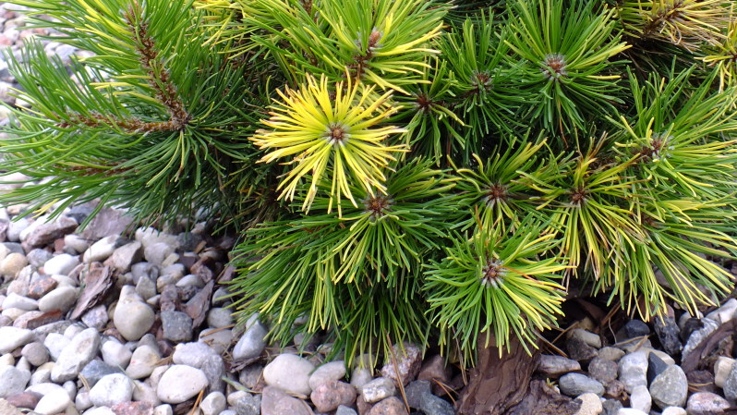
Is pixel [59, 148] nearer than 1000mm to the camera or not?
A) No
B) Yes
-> B)
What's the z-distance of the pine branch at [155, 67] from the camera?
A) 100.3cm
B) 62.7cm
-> B)
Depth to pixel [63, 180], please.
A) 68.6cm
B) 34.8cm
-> A)
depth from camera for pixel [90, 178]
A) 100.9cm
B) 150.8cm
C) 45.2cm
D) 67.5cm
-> D)
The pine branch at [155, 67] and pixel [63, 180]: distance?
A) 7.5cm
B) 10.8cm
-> B)
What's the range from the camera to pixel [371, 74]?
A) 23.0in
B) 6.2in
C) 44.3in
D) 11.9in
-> A)
